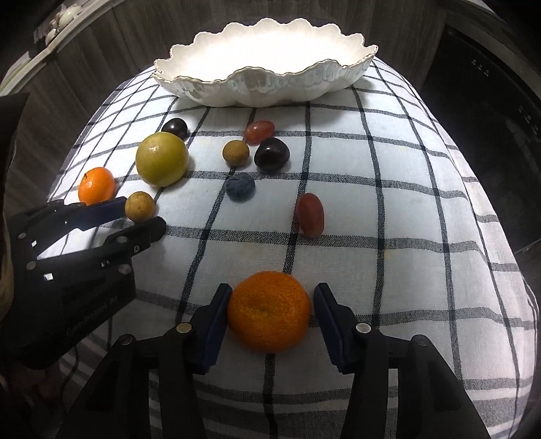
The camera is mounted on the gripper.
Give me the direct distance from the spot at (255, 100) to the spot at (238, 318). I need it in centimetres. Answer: Around 17.6 cm
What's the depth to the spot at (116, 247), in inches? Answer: Around 3.6 in
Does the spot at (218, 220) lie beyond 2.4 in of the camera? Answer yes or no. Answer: Yes
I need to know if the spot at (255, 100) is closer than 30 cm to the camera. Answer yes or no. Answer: Yes
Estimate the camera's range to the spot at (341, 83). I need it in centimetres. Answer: Around 16.3 cm
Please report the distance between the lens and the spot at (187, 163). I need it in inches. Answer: Around 6.2 in
